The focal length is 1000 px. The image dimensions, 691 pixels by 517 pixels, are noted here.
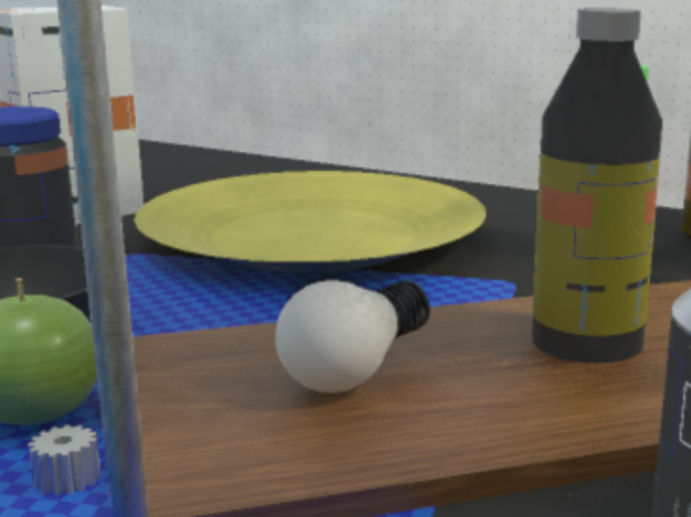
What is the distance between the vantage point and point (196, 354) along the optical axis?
1.682 ft

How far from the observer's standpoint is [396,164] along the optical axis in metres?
1.087

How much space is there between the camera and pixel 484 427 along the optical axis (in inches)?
16.83

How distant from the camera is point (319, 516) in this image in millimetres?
381

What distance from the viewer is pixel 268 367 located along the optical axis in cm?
49.5

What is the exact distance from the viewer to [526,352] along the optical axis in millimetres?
505

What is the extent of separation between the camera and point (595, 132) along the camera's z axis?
456mm

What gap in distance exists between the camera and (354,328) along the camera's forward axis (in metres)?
0.440

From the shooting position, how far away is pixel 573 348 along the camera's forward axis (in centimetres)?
49.1

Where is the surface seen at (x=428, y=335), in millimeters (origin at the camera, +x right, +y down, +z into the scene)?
(44, 41, 530)
